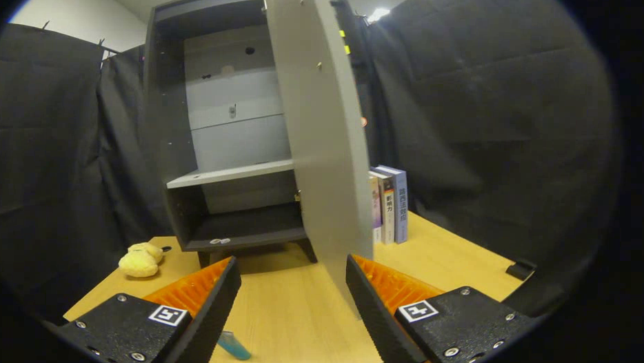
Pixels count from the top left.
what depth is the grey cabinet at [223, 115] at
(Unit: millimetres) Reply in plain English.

718 mm.

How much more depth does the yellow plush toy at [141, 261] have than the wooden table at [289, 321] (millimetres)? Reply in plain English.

Around 112 mm deeper.

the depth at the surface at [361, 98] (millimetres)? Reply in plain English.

Approximately 1098 mm.

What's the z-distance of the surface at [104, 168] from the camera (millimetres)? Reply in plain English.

Roughly 756 mm from the viewpoint.

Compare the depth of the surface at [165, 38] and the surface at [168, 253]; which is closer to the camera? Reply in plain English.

I'd say the surface at [165, 38].

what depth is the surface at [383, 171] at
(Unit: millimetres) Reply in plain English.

It's roughly 622 mm from the lens.

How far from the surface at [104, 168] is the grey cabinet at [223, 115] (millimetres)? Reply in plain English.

roughly 793 mm

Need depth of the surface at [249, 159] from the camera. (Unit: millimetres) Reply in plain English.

About 771 mm from the camera.

